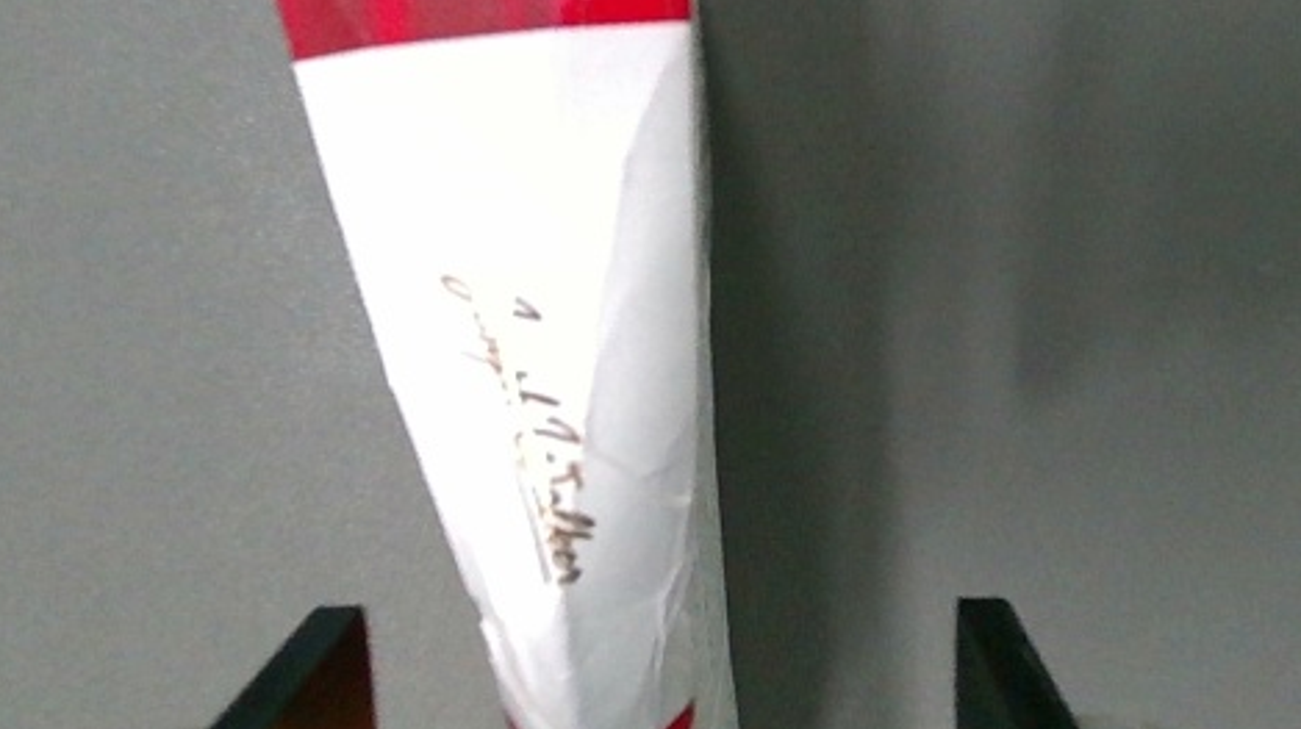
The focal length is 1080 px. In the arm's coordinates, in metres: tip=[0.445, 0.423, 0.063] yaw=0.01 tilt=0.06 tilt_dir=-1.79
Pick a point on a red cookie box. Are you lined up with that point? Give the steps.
Red cookie box: pixel (536, 370)
Spot straight below the gripper: (654, 619)
Error right in the image ≈ -0.004 m
Error up in the image ≈ 0.057 m
Image right, in the arm's axes = (cos(yaw), sin(yaw)) = (cos(0.01), sin(0.01)) = (1.000, 0.010)
Image up, in the arm's axes = (-sin(yaw), cos(yaw)) = (-0.010, 1.000)
Move = error right × image right + error up × image up = -0.004 × (1.000, 0.010) + 0.057 × (-0.010, 1.000) = (-0.005, 0.057) m
New position = tip + move = (0.445, 0.423) + (-0.005, 0.057) = (0.440, 0.480) m
Distance to move = √((-0.005)² + 0.057²) = 0.057 m
Lined up (within 0.02 m)? 0.057 ≥ 0.02, so no
